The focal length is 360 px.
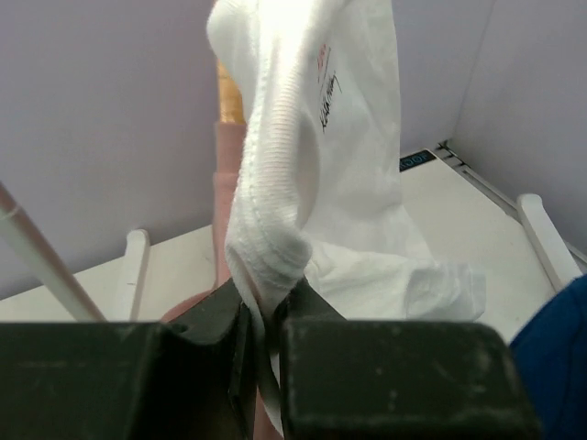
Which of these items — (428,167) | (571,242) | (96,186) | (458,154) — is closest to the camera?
(96,186)

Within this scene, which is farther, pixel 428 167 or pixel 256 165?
pixel 428 167

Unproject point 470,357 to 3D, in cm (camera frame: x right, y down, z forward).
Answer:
(1.7, 1.2, 3.2)

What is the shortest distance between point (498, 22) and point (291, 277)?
0.635 m

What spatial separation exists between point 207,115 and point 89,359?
486 mm

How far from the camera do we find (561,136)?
0.507m

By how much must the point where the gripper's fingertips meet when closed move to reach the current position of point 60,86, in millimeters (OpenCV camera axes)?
(-243, -167, 242)

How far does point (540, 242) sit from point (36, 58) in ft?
2.138

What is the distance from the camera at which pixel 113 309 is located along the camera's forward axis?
47.6 cm

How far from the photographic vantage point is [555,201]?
1.789ft

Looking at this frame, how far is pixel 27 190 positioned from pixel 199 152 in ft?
0.726

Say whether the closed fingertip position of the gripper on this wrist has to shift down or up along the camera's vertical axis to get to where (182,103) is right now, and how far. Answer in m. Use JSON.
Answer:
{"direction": "up", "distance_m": 0.171}

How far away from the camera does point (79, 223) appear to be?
20.06 inches

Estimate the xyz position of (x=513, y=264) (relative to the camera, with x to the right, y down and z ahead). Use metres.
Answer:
(0.312, 0.057, 0.491)

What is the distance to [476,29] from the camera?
1.831 feet

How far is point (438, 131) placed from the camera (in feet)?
2.228

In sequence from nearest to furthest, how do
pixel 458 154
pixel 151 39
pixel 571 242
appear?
pixel 151 39 → pixel 571 242 → pixel 458 154

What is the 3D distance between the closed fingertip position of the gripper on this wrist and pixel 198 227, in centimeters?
47.3

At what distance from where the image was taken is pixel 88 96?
0.409 m

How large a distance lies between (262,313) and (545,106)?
0.599m

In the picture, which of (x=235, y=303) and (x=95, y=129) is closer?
(x=235, y=303)

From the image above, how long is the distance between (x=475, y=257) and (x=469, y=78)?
32.3cm

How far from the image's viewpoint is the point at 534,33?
19.46 inches

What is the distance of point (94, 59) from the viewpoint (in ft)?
1.270

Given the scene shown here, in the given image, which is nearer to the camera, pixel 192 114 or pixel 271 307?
pixel 271 307

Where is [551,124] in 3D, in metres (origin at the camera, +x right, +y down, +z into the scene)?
(0.383, -0.143, 0.514)

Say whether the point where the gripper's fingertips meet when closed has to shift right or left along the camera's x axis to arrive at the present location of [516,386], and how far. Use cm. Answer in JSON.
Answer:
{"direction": "right", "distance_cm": 2.5}
